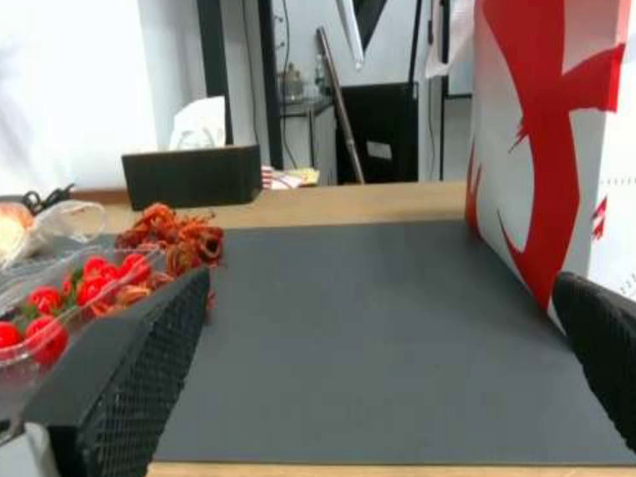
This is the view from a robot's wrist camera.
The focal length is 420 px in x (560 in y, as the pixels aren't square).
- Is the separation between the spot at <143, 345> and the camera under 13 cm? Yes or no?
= Yes
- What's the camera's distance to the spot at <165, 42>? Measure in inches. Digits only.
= 36.4
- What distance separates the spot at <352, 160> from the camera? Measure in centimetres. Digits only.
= 272.8
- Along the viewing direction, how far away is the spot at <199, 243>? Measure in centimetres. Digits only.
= 53.1
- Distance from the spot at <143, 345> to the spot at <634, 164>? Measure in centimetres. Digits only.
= 31.6
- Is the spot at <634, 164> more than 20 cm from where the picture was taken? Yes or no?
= Yes
